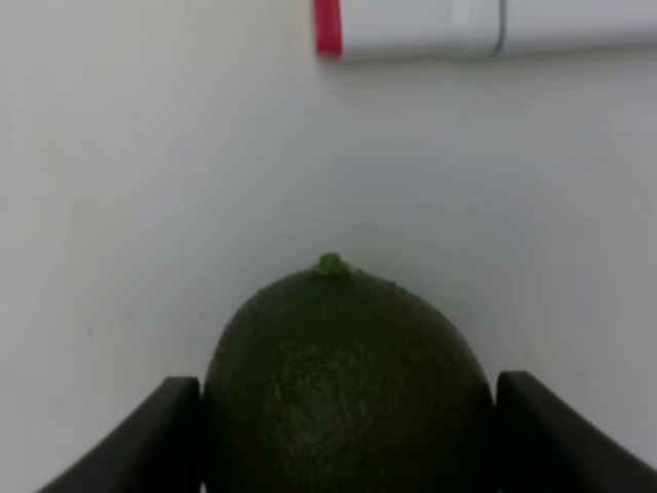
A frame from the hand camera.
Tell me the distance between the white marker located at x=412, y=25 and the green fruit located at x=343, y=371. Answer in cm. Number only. 7.5
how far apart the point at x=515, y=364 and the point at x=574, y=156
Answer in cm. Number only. 5.6
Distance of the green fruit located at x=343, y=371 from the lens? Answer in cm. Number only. 9.7
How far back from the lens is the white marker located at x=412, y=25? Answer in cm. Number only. 13.0
